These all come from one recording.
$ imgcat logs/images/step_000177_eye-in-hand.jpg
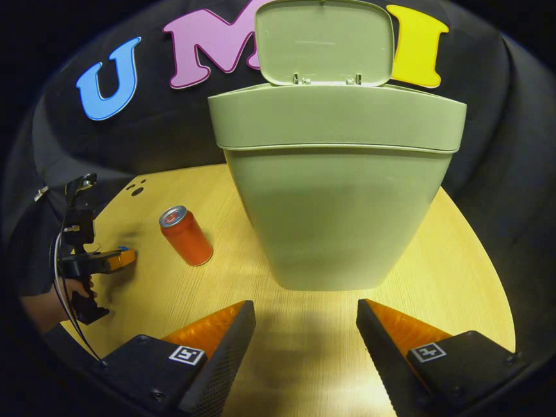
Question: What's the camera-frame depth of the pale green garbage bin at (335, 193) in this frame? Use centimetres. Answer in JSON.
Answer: {"result_cm": 14.5}

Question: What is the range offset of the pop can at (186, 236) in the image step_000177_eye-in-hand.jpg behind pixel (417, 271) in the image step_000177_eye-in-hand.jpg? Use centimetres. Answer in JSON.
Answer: {"result_cm": 5.9}

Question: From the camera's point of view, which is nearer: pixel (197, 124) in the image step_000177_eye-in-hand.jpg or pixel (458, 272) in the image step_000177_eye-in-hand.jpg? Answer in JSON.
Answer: {"result": "pixel (458, 272) in the image step_000177_eye-in-hand.jpg"}

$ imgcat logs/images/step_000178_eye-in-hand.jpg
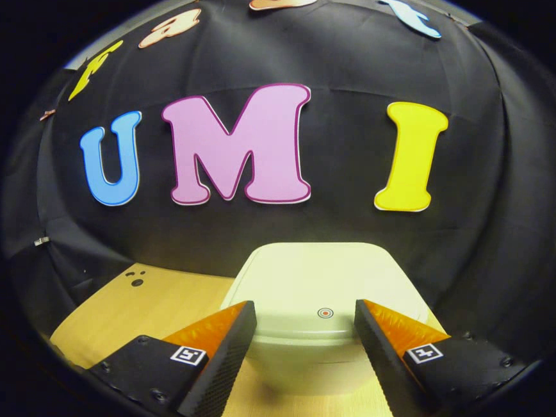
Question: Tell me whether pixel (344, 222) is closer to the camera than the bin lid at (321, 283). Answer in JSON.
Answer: {"result": false}

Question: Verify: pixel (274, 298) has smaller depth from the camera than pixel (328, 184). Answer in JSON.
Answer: {"result": true}

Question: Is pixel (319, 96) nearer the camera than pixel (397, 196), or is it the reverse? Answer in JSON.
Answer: {"result": "pixel (319, 96)"}

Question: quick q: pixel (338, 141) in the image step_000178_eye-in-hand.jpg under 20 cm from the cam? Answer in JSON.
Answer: {"result": false}

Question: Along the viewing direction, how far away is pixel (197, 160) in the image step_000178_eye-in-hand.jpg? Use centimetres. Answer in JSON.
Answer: {"result_cm": 43.8}

